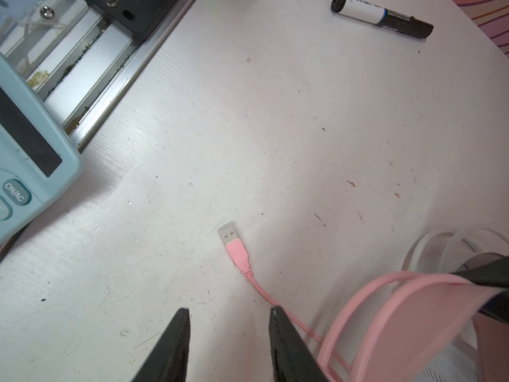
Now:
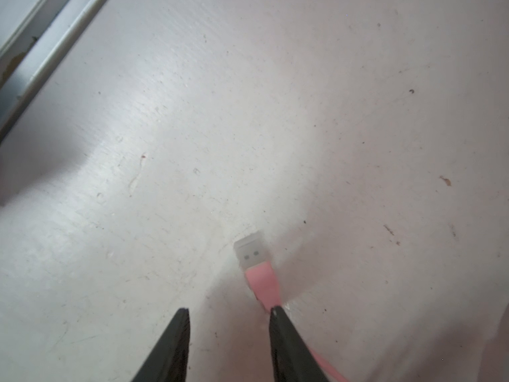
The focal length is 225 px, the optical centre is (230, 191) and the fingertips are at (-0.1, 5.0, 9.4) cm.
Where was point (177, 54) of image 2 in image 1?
[176, 114]
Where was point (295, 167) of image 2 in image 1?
[253, 179]
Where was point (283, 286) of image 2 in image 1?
[251, 256]
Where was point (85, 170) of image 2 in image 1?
[120, 187]
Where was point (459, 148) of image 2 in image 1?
[358, 163]
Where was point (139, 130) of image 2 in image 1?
[154, 161]
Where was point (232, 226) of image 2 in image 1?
[215, 218]
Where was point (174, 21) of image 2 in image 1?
[173, 95]
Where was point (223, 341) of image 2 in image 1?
[213, 296]
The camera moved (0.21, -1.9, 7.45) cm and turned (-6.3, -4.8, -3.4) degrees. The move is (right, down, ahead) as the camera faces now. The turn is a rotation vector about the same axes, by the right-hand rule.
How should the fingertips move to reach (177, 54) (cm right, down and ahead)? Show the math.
In image 1: (176, 114)
Lens distortion: small
Without the rotation = (176, 114) rotated by (6.3, 4.8, 3.4) degrees = (199, 84)
Shift in y = 84 - 54 = 30 px
Pixels from centre = 84 - 191 = -107 px
Depth = (focal length · move down - pixels from centre · move ahead) / shift = (225 · (-1.9) - (-107) · 7.45) / 30 = (-427.5 - (-797.15)) / 30 = 369.65 / 30 = 12.3 cm
Right of the camera ≈ -2.9 cm
Down from the camera ≈ -7.0 cm
Offset = (right, down, depth) - fingertips = (-2.9, -7.0, 12.3) - (-0.1, 5.0, 9.4) = (-2.8, -12.0, 2.9) cm
Would the fingertips close on that exact spot? no
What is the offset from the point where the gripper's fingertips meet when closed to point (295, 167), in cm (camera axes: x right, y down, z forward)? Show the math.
In image 1: (253, 179)
Lens distortion: small
Without the rotation = (253, 179) rotated by (6.3, 4.8, 3.4) degrees = (274, 156)
Shift in x = 274 - 295 = -21 px
Pixels from centre = 274 - 230 = 44 px
Depth = (focal length · move right - pixels from centre · move ahead) / shift = (225 · 0.21 - 44 · 7.45) / (-21) = (47.25 - 327.8) / (-21) = -280.55 / (-21) = 13.4 cm
Right of the camera = (x - centre x) · depth / focal length = (295 - 230) · 13.4 / 225 = 3.9 cm
Down from the camera = (y - centre y) · depth / focal length = (167 - 191) · 13.4 / 225 = -1.4 cm
Offset = (right, down, depth) - fingertips = (3.9, -1.4, 13.4) - (-0.1, 5.0, 9.4) = (4.0, -6.4, 4.0) cm
Would the fingertips close on that exact spot? no
